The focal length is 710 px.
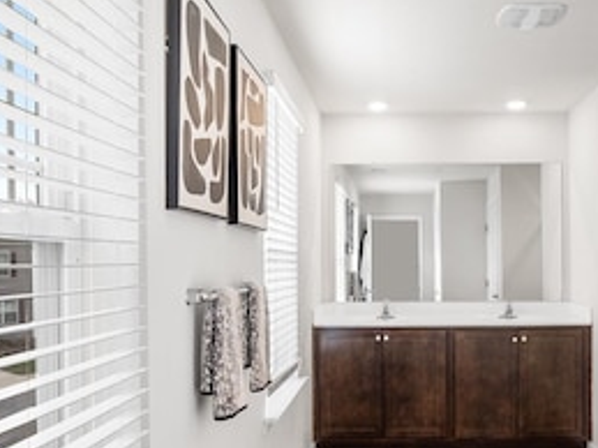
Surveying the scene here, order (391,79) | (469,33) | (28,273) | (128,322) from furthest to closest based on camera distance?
(391,79)
(469,33)
(128,322)
(28,273)

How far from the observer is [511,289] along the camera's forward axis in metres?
5.16

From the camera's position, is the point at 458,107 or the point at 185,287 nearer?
the point at 185,287

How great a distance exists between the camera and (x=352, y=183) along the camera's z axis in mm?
5422

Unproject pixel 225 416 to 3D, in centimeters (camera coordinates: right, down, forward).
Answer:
(-21, 57, 212)

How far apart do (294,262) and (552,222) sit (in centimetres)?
219

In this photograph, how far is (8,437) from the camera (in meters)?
1.25

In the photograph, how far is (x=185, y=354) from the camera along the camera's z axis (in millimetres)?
2019

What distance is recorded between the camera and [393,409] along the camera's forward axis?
4928 millimetres

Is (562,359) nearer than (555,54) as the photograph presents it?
No

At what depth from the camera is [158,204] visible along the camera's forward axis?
182 cm

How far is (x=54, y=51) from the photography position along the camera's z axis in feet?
4.49

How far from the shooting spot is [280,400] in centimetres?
341

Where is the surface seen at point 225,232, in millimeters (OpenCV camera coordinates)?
(-242, 33, 2500)

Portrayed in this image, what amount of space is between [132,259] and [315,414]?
3566 millimetres

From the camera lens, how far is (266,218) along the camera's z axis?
3125mm

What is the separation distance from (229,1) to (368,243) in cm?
303

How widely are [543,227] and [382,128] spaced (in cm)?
143

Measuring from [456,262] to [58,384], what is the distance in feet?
13.6

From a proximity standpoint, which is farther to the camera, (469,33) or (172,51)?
(469,33)

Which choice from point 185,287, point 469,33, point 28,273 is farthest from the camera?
point 469,33

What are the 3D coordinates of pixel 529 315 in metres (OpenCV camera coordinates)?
(1.71, 0.68, 5.07)

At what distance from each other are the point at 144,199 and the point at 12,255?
0.46 meters
